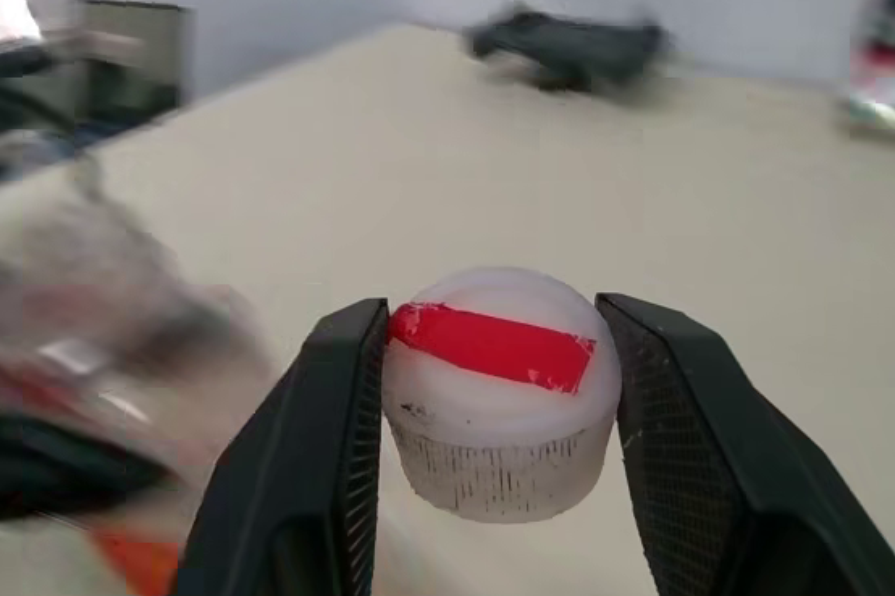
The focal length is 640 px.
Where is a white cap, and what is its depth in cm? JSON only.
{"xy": [501, 388], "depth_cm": 8.1}
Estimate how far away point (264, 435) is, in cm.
6.5
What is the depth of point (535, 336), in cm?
8.4
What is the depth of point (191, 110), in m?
0.772
